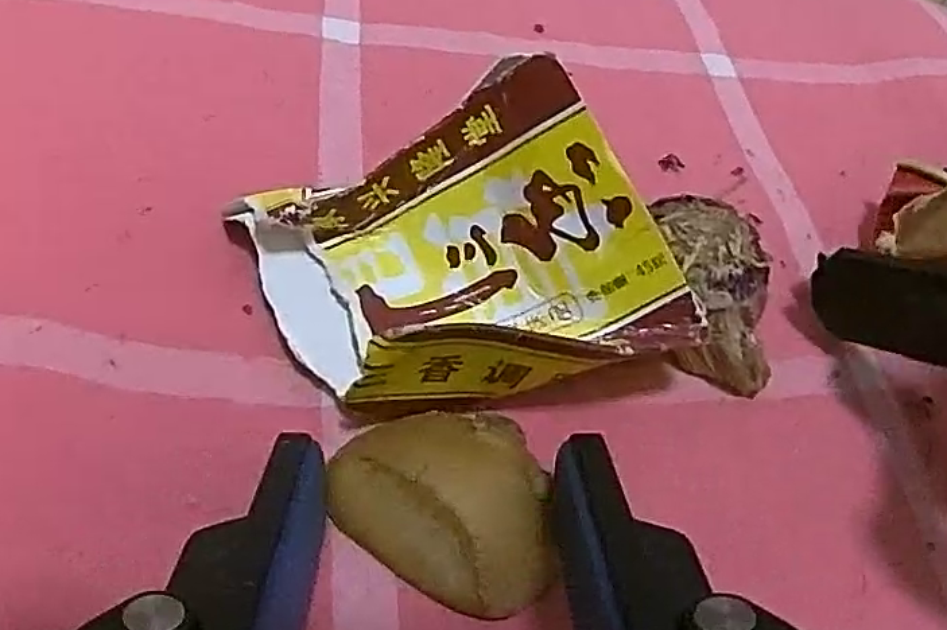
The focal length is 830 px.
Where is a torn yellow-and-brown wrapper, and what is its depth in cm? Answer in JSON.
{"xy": [482, 259], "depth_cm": 13.9}
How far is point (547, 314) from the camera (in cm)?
13.5
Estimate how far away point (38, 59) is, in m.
0.17
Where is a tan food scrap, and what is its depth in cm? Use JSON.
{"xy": [449, 528], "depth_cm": 11.2}
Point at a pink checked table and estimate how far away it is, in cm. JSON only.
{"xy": [24, 178], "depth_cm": 14.9}
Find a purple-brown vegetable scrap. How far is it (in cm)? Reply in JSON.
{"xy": [718, 272], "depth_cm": 14.7}
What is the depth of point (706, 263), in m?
0.15
